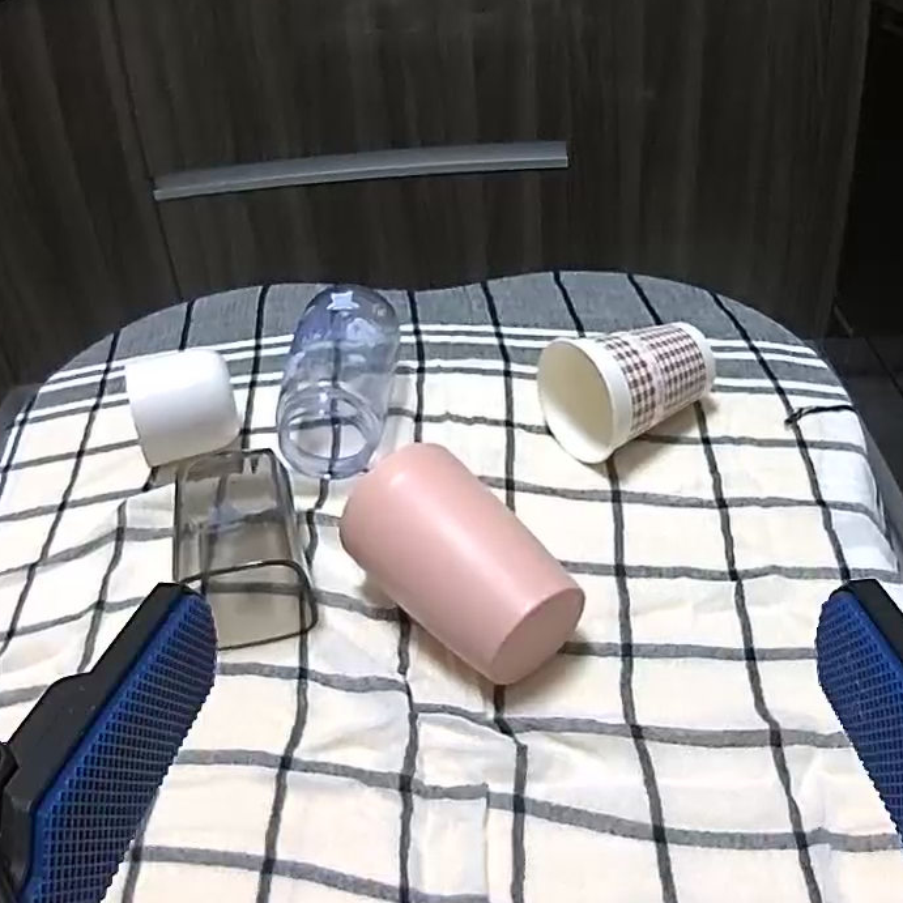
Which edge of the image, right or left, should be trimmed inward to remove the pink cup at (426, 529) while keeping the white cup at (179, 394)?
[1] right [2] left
[1]
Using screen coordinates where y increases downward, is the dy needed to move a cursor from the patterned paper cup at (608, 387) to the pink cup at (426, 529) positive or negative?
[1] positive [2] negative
[1]
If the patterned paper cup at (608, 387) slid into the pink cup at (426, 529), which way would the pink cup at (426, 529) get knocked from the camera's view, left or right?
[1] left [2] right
[1]
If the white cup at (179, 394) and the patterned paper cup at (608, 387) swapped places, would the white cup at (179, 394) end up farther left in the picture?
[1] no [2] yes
[1]
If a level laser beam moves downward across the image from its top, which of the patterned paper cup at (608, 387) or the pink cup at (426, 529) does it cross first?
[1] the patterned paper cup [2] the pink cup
[1]
